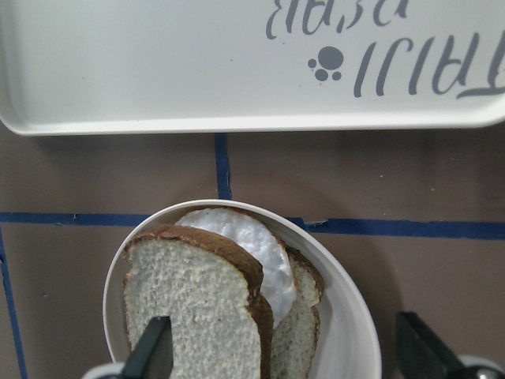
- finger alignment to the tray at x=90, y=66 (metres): left 0.134 / up 0.136
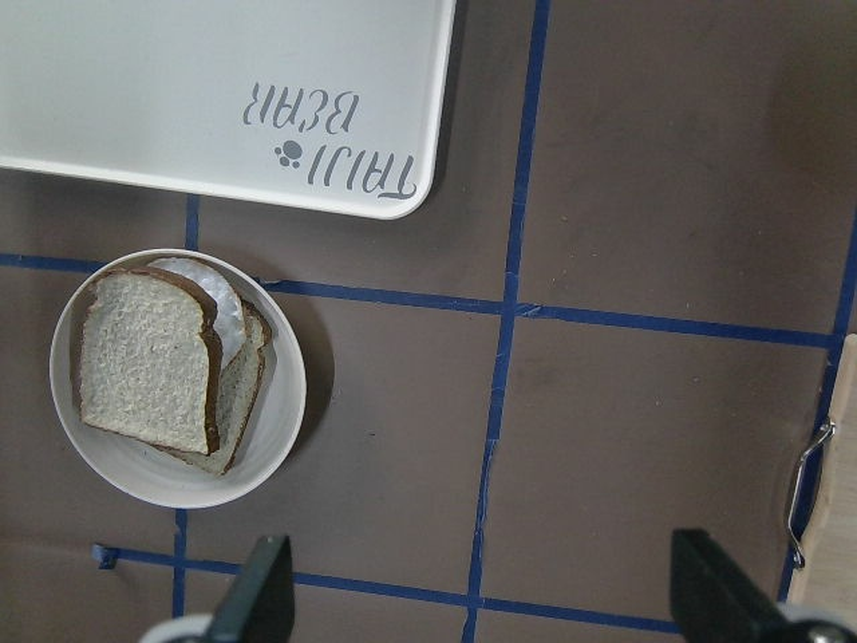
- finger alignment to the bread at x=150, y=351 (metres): left 0.214 / up 0.004
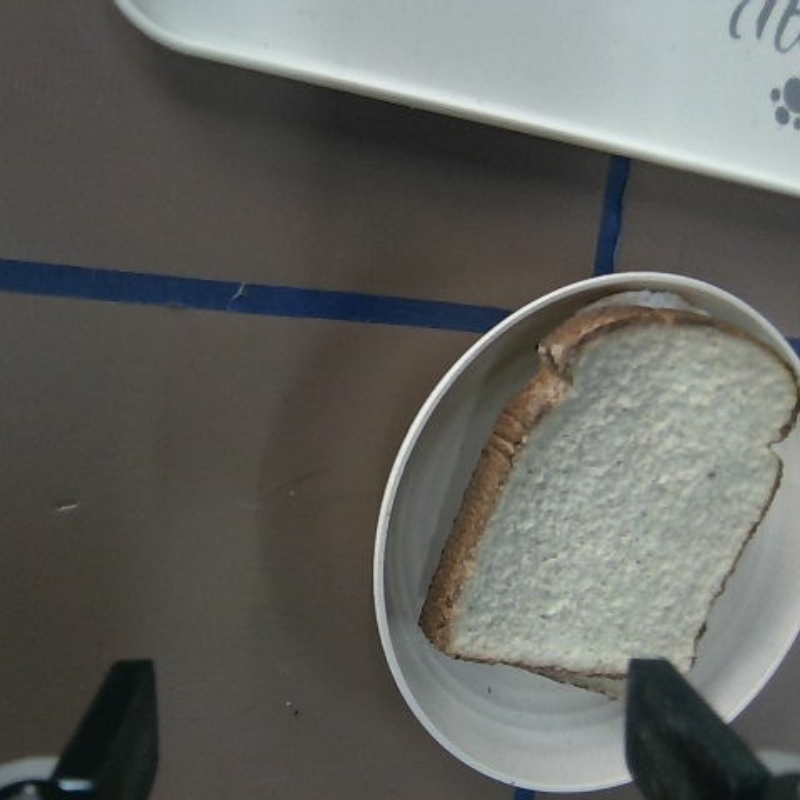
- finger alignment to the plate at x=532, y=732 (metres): right 0.068 / down 0.088
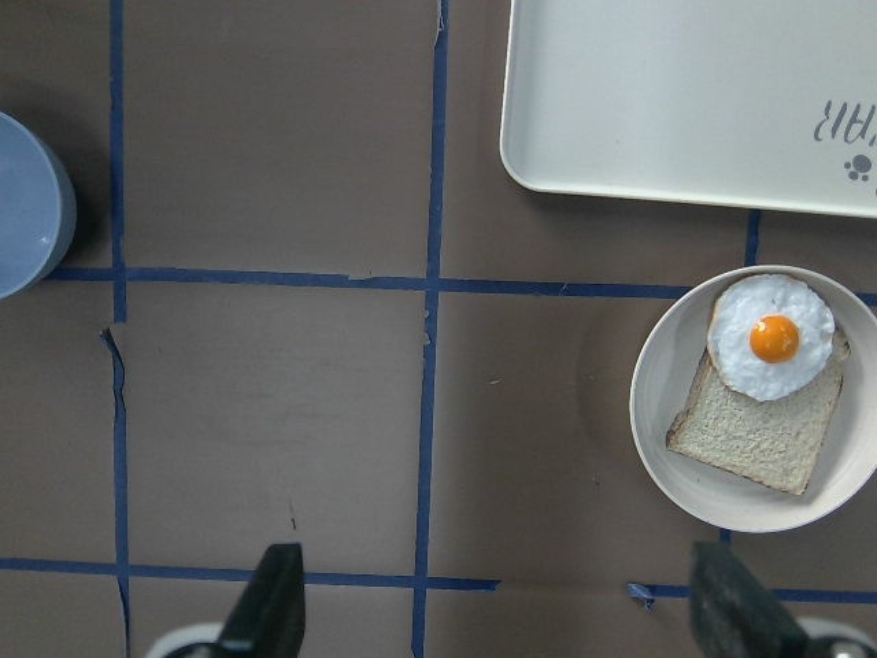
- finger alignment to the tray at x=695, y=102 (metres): right 0.172 / up 0.191
